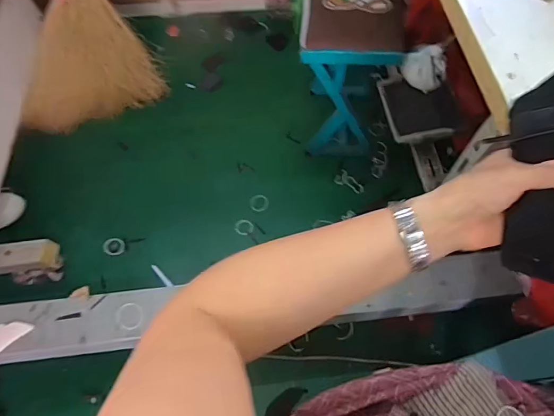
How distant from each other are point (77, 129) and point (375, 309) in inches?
45.04

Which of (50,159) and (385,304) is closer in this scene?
(385,304)

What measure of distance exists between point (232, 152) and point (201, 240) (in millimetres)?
322

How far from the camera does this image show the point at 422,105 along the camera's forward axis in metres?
1.332

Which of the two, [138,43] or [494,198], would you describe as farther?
[138,43]

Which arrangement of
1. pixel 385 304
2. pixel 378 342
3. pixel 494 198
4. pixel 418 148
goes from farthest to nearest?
pixel 418 148, pixel 378 342, pixel 385 304, pixel 494 198

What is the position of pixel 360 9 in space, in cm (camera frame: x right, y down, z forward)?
(20.6, -48.5, 95.1)

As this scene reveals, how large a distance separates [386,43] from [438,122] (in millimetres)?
434

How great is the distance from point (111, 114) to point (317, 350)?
103.8 cm

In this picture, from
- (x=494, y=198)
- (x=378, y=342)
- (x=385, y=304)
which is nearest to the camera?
(x=494, y=198)

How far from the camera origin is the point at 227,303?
1.013ft

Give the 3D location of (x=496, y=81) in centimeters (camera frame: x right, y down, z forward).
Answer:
(29.9, -17.2, 52.3)

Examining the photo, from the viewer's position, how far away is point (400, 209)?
1.009 ft

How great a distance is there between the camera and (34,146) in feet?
4.610

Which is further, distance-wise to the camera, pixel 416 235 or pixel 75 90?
pixel 75 90

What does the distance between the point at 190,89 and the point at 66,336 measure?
2.984 feet

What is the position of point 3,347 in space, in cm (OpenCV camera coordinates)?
(-54.9, 27.5, 91.6)

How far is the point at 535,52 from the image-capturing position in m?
0.525

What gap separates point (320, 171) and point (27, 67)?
99.0cm

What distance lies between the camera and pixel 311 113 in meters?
1.420

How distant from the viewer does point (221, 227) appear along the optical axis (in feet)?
4.153

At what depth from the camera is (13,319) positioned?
94.5cm

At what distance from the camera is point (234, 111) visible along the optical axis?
147.3 centimetres
